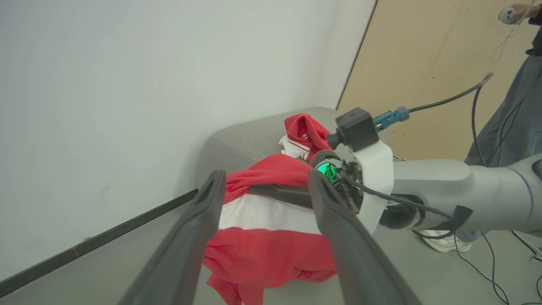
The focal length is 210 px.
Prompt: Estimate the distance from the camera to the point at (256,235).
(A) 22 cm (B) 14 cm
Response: A

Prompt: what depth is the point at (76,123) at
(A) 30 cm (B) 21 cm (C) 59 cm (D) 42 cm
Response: D

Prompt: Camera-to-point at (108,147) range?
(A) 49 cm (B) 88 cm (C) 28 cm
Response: A

